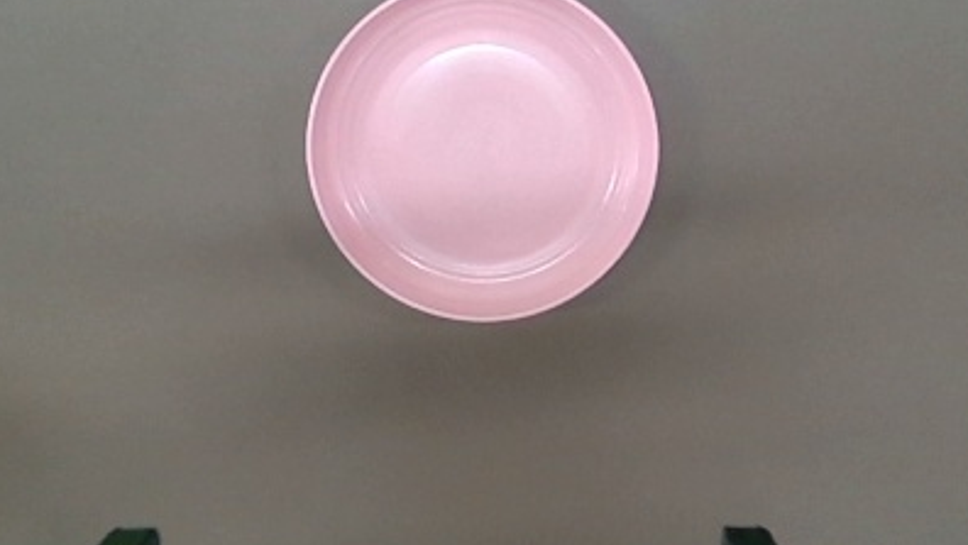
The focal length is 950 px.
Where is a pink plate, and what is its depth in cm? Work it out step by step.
Location: (482, 133)
Endpoints: (309, 147), (656, 147)
Size in pixels = 656 - 309 = 347 px
Physical size ~ 19.8 cm
Depth = focal length * physical size / size in pixels = 950 * 19.8 / 347 = 54.2 cm
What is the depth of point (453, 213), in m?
0.563
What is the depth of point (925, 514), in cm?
59.9
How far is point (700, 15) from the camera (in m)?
0.545
